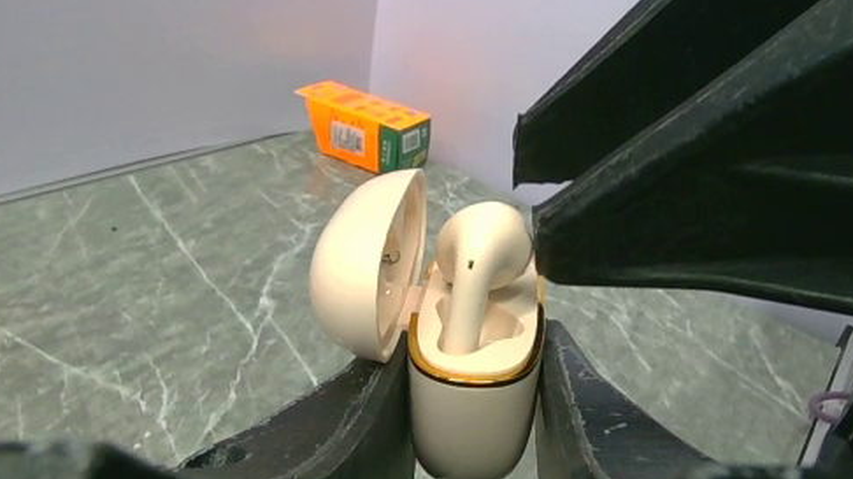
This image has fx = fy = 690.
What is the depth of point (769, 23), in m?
0.128
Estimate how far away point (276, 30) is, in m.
0.843
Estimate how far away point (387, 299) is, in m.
0.118
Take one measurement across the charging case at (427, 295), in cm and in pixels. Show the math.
True size ≈ 5.1 cm
Edges: (353, 191), (527, 433)
Apparent size = √((527 − 353)² + (433 − 191)²) = 298 px
